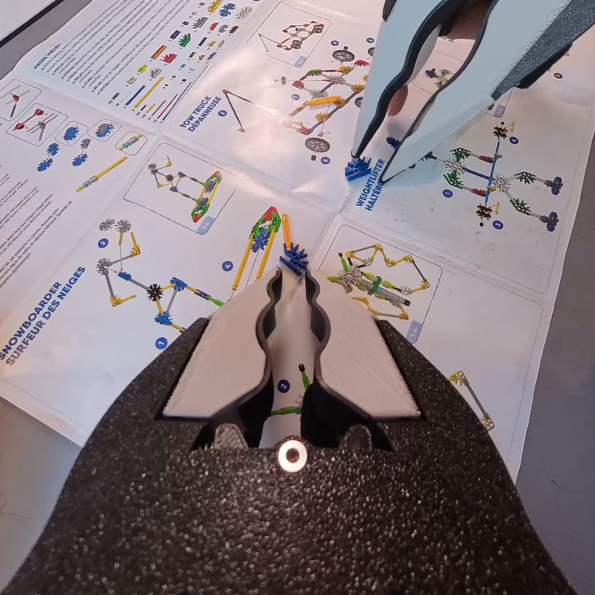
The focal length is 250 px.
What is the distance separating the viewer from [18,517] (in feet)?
0.396

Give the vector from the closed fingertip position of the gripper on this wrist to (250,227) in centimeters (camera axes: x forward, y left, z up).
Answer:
(1.3, 3.1, 3.2)

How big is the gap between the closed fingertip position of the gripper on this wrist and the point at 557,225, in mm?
180

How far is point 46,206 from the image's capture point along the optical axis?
0.548 ft

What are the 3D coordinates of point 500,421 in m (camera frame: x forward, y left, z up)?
(0.135, -0.110, -0.067)

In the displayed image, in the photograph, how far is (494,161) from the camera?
0.183 meters

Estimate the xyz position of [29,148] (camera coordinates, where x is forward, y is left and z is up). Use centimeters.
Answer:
(18.0, 19.3, 10.8)

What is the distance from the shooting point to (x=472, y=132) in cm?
19.0

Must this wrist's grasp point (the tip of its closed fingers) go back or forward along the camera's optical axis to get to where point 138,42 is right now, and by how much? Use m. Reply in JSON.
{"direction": "forward", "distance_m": 0.059}

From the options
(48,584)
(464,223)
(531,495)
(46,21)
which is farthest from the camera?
(46,21)

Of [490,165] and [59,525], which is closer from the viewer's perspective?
[59,525]

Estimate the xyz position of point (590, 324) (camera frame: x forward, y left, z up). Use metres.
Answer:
(0.150, -0.176, -0.016)

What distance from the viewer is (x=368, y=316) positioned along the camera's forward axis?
0.097 m

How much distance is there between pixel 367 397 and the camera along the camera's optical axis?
0.068 metres

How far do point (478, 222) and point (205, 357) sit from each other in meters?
0.190

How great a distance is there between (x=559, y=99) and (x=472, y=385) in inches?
9.55

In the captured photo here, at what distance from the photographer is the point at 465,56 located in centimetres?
21.2

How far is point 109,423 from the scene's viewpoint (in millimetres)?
61

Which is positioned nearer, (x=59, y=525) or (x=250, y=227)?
(x=59, y=525)

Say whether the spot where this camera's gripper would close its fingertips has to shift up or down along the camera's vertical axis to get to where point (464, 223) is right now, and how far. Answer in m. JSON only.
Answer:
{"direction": "up", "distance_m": 0.036}

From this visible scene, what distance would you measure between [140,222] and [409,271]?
0.585 ft

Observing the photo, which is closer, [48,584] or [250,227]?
[48,584]

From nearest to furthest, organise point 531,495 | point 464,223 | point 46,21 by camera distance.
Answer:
1. point 531,495
2. point 464,223
3. point 46,21

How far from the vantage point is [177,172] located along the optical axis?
17.6 cm

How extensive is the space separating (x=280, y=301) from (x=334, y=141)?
0.129 meters

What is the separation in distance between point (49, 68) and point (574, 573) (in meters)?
0.464

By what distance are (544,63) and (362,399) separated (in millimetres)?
170
